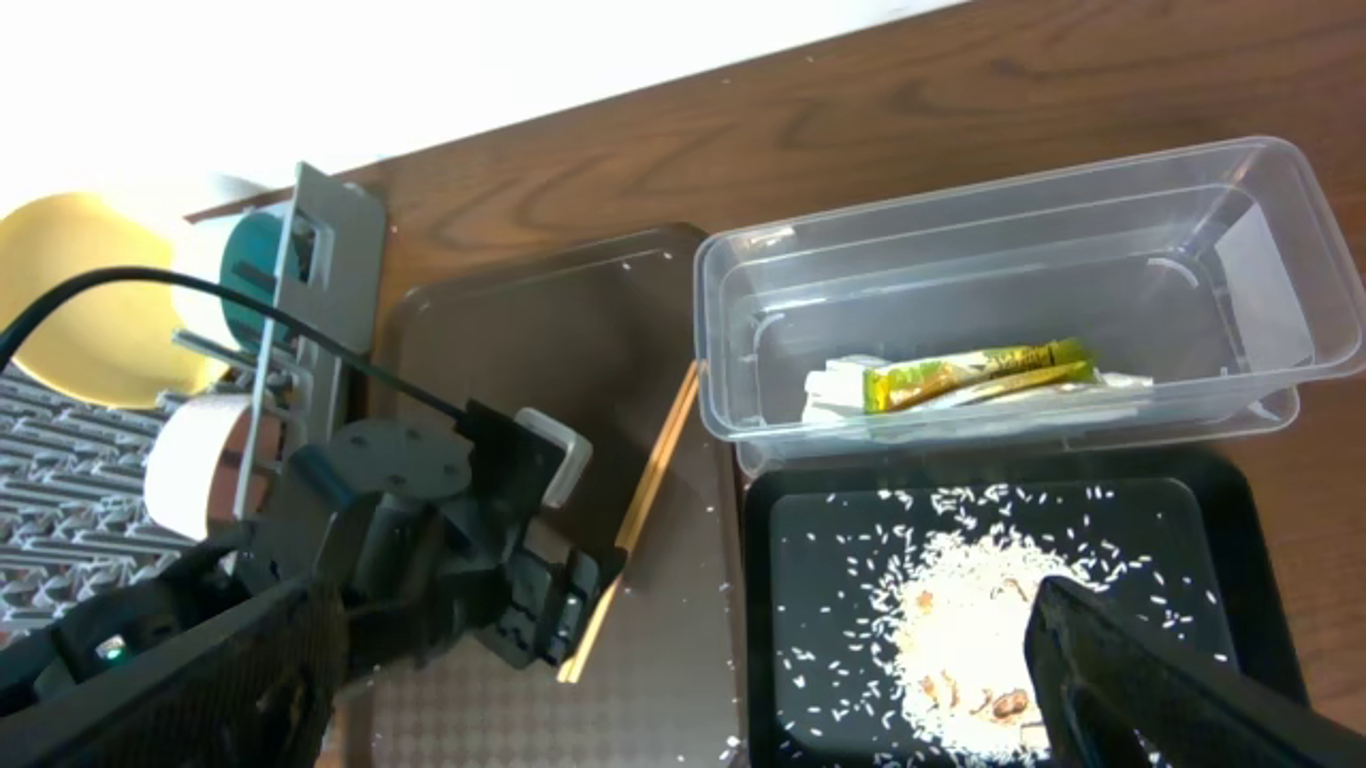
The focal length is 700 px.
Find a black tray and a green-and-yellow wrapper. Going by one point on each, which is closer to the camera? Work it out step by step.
Black tray: at (1202, 542), depth ≈ 38.1 cm
Green-and-yellow wrapper: at (912, 382), depth ≈ 42.6 cm
Depths: 38.1 < 42.6
Closer: black tray
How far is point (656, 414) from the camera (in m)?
0.511
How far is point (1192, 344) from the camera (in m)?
0.418
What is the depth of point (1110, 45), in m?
0.503
